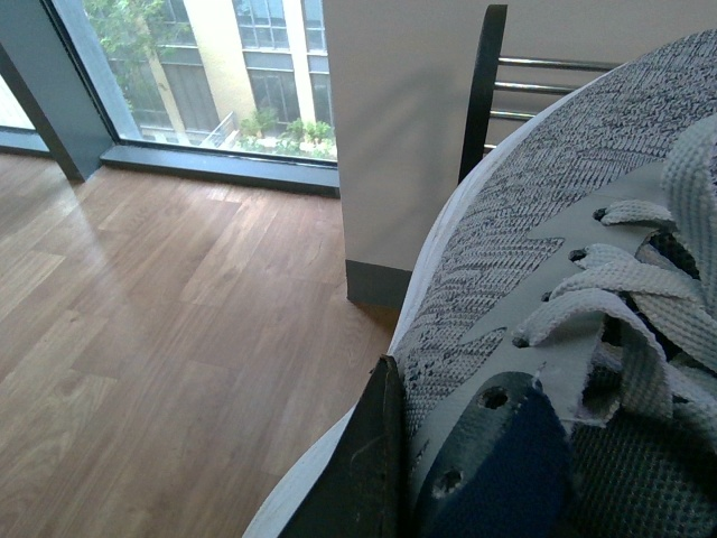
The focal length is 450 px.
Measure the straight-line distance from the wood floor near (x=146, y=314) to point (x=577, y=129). 94.8 cm
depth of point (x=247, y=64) 112.6 cm
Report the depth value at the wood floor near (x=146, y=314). 91.9 cm
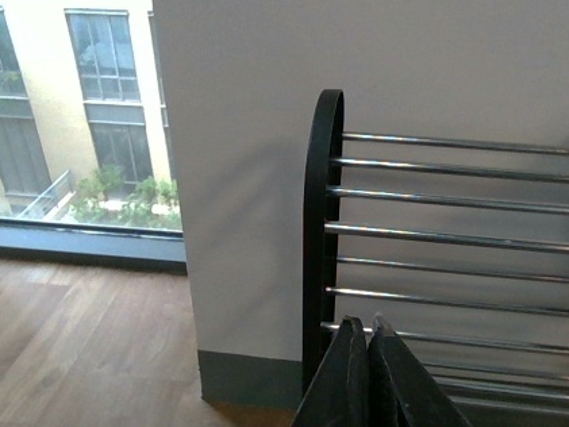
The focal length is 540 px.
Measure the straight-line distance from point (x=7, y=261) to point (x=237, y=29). 94.7 cm
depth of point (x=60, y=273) 118.9 cm
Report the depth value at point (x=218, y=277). 72.6 cm
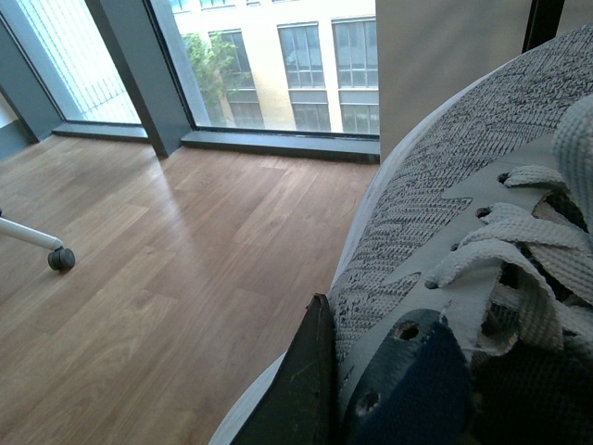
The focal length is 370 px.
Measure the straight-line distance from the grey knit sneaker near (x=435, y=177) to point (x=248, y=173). 120.2 cm
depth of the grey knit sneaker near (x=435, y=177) 10.5 cm
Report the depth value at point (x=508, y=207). 8.5 cm
